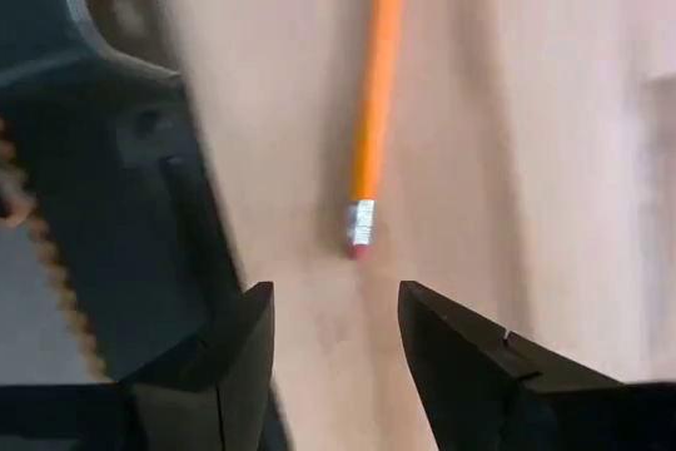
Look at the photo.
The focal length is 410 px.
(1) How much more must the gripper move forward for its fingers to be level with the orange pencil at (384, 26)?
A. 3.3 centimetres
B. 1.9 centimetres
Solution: A.
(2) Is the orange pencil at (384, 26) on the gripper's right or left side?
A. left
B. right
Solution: B.
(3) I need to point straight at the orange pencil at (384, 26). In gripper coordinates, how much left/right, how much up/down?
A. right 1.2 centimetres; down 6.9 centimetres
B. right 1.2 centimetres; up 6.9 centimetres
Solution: B.
